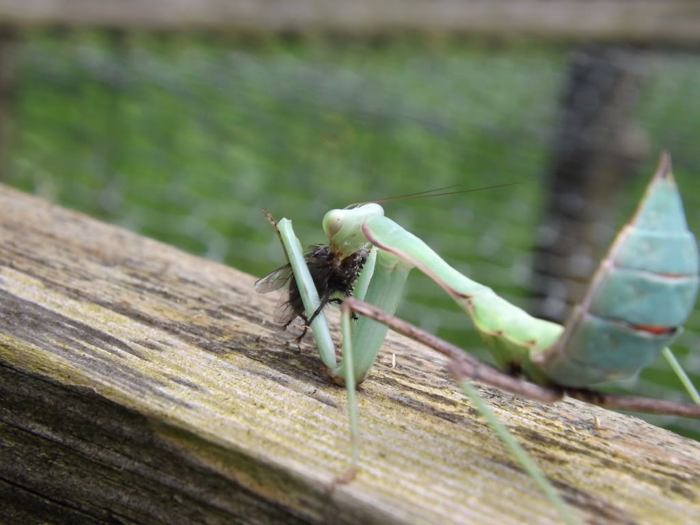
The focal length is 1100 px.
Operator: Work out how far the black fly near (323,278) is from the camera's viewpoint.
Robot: 0.111 m
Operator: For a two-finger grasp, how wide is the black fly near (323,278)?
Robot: 0.005 m
